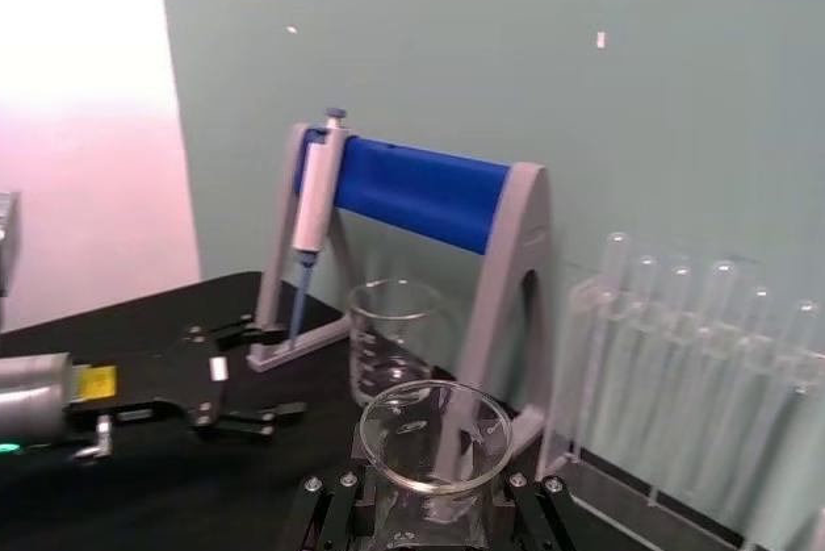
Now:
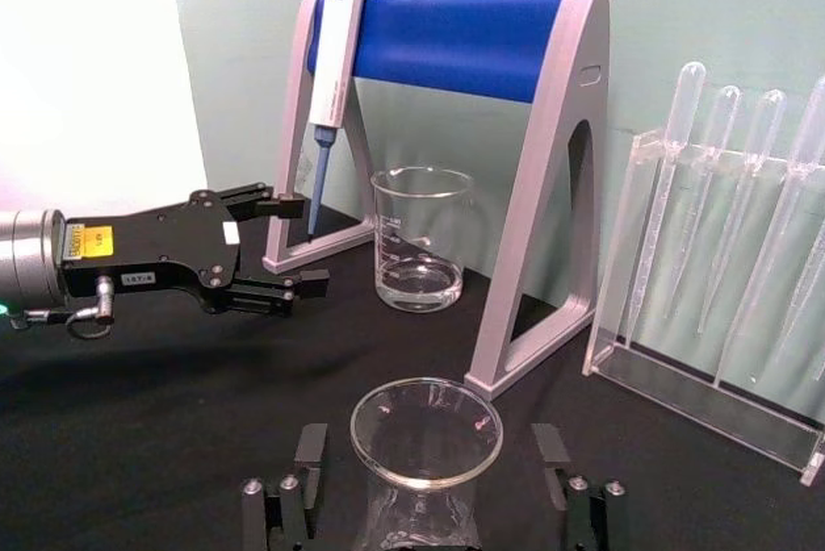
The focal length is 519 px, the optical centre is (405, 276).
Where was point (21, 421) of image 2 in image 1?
[14, 536]
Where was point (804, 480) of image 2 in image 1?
out of view
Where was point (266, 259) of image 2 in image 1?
[250, 358]
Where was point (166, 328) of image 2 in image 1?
[154, 432]
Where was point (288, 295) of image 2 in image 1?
[267, 429]
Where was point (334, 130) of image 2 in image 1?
[315, 253]
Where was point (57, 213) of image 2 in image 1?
[66, 360]
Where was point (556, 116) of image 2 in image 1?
[505, 268]
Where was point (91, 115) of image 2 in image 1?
[91, 197]
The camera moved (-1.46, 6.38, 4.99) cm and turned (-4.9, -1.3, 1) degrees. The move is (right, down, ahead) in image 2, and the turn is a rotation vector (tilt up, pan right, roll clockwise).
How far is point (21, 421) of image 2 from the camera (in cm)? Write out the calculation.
In image 1: (14, 536)
Lens distortion: small
Without the rotation = (14, 536) rotated by (4.9, 1.3, -1) degrees = (50, 485)
Shift in y = 485 − 421 = 64 px
Pixels from centre = 485 − 276 = 209 px
Depth = (focal length × move down − pixels from centre × move ahead) / shift = (519 × 6.38 − 209 × 4.99) / 64 = (3311.22 − 1042.91) / 64 = 2268.31 / 64 = 35.4 cm
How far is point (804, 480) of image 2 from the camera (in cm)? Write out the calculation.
In image 1: out of view, so can't triangulate
Depth ≈ 31.5 cm
